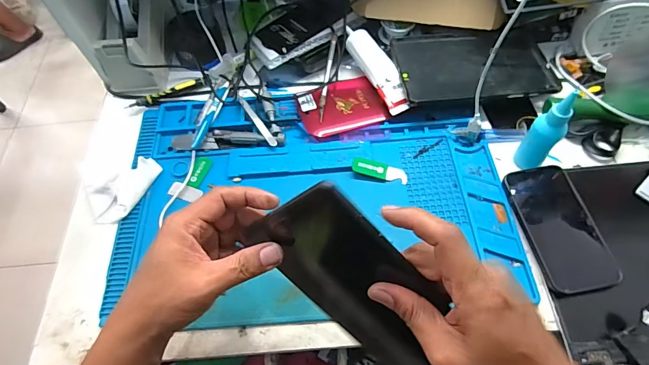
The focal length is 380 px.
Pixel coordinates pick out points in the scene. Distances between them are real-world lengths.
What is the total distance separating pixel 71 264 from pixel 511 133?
585 mm

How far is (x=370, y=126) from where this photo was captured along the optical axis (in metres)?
0.522

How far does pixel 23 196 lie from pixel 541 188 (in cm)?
176.8

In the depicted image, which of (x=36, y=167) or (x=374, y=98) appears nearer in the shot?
(x=374, y=98)

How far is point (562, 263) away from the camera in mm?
745

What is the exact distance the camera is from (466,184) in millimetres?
479

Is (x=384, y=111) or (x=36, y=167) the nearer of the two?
(x=384, y=111)

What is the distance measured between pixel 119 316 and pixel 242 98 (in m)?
0.340

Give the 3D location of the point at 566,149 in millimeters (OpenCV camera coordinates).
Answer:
(316, -44, 505)

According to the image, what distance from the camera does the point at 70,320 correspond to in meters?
0.424

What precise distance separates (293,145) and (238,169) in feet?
0.269

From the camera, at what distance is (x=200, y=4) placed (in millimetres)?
544

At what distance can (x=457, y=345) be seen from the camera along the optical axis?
0.252m

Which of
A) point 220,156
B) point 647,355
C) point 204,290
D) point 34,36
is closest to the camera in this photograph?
point 204,290

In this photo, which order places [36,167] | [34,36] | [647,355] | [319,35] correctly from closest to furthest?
[647,355] → [319,35] → [36,167] → [34,36]

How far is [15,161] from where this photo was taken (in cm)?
144.0

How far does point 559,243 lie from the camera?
2.453 ft

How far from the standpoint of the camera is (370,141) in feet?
1.687

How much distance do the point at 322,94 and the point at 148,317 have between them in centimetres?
35.7

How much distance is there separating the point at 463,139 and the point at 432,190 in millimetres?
90

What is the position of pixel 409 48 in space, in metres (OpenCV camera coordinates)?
(0.121, -0.193, 0.550)

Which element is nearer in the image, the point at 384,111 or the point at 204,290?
the point at 204,290

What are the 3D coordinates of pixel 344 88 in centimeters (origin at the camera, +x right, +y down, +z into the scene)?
(2.9, -13.7, 55.8)
